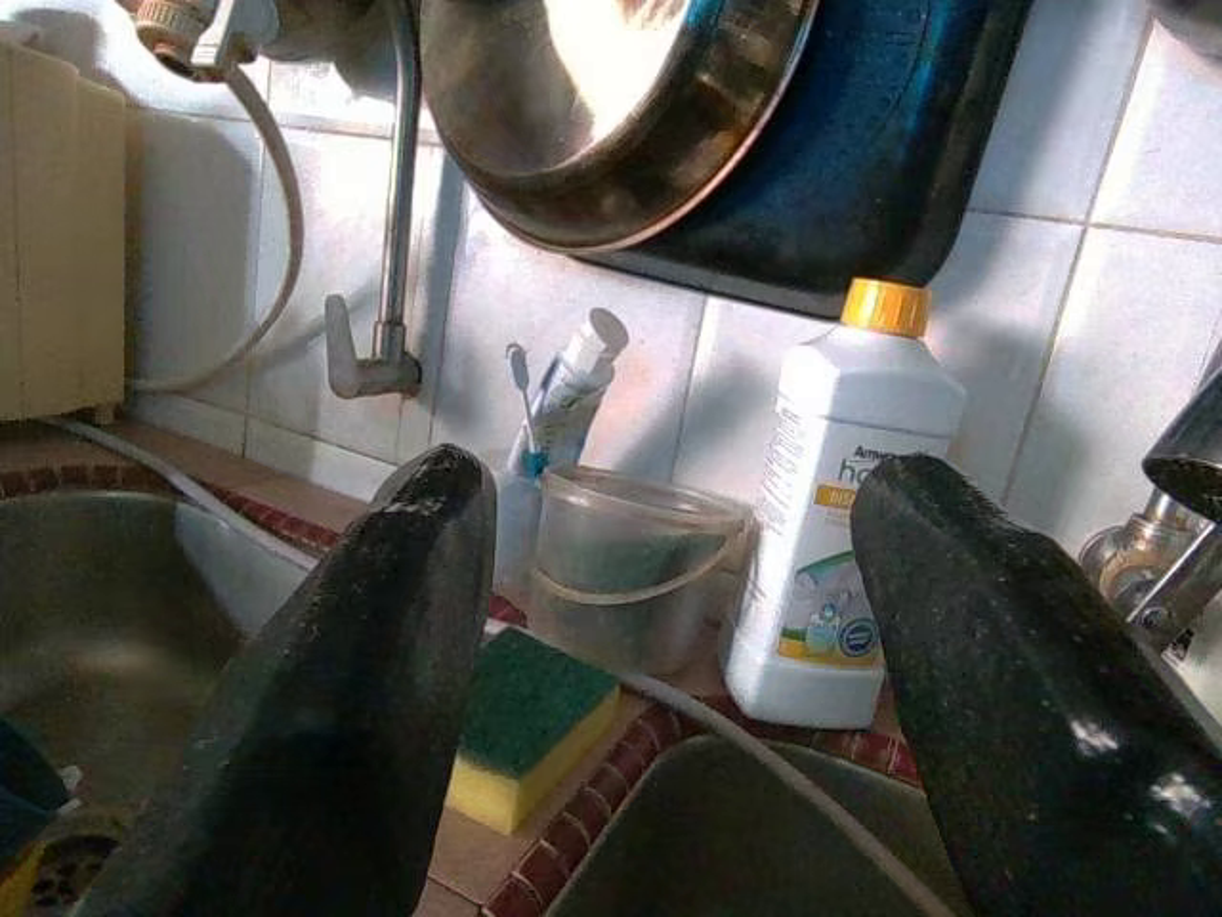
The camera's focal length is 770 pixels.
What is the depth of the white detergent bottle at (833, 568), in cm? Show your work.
Real size ~ 21.8 cm
Opposite edges: (799, 724), (895, 285)
Size in pixels = sqrt((895 - 799)**2 + (724 - 285)**2) = 449 px
Depth = focal length * real size / size in pixels = 770 * 21.8 / 449 = 37.4 cm
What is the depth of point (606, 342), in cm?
40.7
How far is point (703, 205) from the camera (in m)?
0.401
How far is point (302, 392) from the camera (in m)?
0.617
